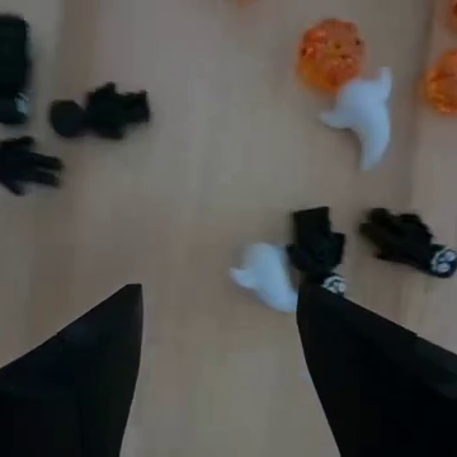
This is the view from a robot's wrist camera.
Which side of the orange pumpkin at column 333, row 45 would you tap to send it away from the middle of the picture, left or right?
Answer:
left
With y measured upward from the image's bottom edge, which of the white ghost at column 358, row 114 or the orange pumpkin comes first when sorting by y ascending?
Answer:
the white ghost
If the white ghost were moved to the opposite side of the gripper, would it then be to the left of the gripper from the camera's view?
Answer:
yes
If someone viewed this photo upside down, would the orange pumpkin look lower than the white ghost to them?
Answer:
yes
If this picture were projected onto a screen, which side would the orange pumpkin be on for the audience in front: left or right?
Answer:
right
